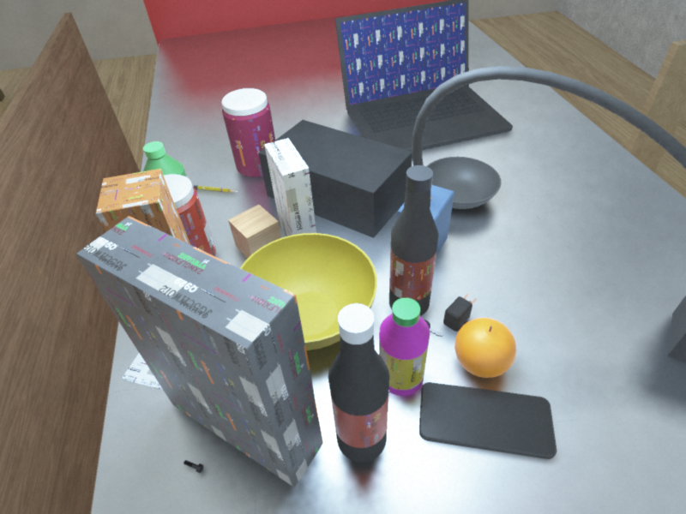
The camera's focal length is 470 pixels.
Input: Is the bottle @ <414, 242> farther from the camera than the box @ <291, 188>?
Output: no
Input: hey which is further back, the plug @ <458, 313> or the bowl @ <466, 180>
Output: the bowl
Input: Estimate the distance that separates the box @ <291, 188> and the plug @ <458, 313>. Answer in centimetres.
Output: 29.3 cm
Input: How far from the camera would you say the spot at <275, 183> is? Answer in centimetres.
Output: 73.1 cm
